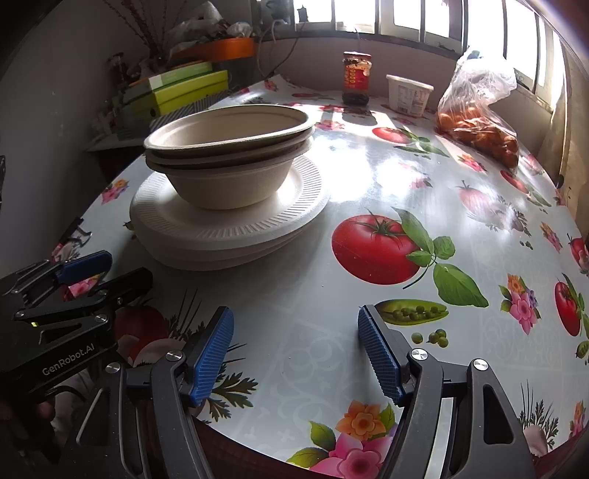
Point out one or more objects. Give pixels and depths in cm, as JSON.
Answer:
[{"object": "red label", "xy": [356, 79], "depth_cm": 39.0}]

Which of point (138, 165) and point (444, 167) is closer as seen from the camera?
point (444, 167)

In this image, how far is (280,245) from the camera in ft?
0.485

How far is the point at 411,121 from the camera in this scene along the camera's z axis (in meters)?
0.378

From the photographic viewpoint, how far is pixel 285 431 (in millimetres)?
82

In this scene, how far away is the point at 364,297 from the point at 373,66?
727 millimetres

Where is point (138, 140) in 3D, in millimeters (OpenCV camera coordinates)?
(-412, -290, 440)

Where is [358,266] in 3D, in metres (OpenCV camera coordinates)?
(0.043, 0.011, 0.146)

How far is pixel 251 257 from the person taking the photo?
5.53 inches

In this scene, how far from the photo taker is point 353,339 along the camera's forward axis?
11.4 cm

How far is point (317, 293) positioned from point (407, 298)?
2.28 inches

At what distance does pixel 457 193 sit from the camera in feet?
0.660

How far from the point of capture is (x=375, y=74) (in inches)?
20.15

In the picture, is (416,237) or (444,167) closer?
(416,237)

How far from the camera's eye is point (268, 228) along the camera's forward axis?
13.6 centimetres

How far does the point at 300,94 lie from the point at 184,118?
0.501m

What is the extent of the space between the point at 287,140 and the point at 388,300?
0.372 ft

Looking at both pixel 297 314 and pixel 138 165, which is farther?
pixel 138 165
